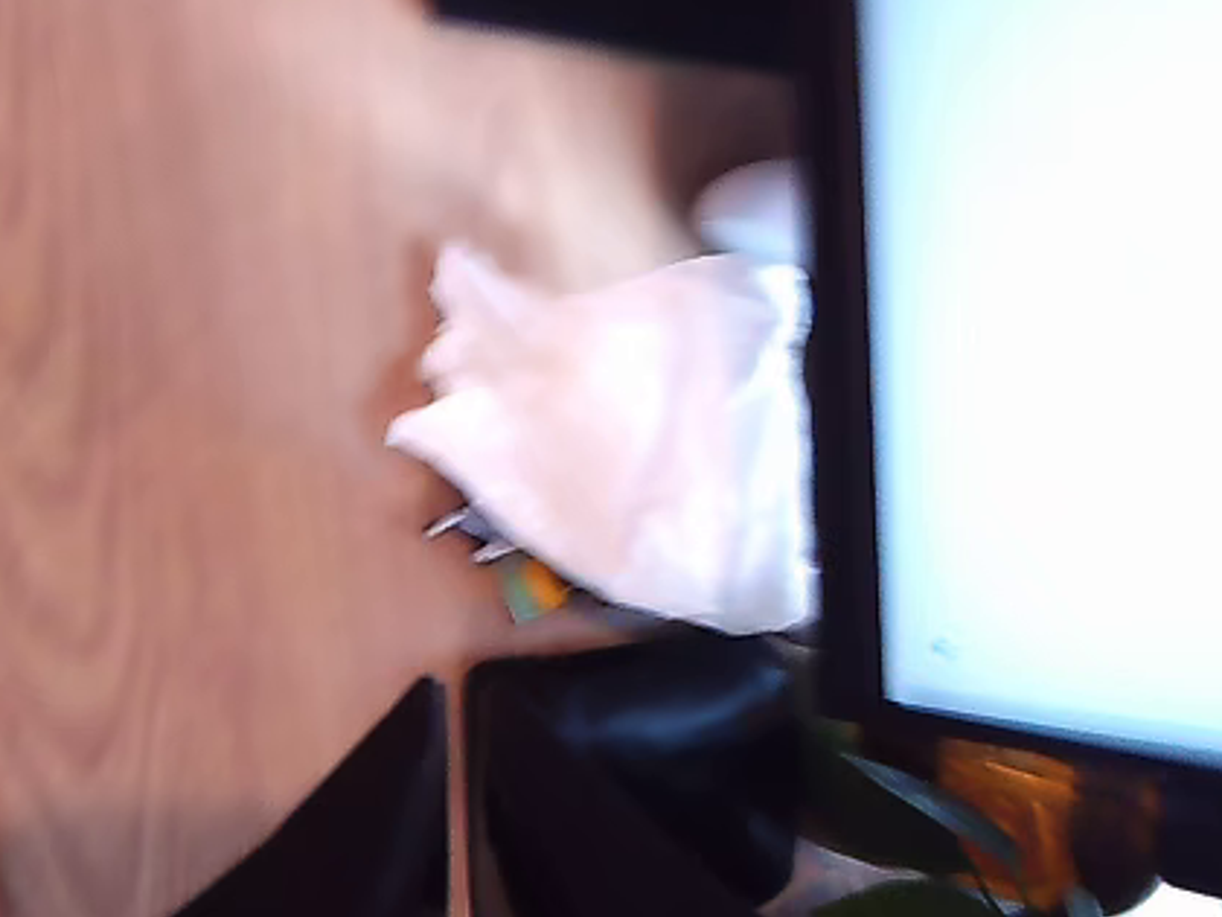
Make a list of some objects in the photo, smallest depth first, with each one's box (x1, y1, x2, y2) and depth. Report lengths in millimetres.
- white tissue: [387, 245, 812, 635]; 370 mm
- black glossy object: [463, 629, 803, 905]; 399 mm
- white round object: [692, 160, 809, 271]; 408 mm

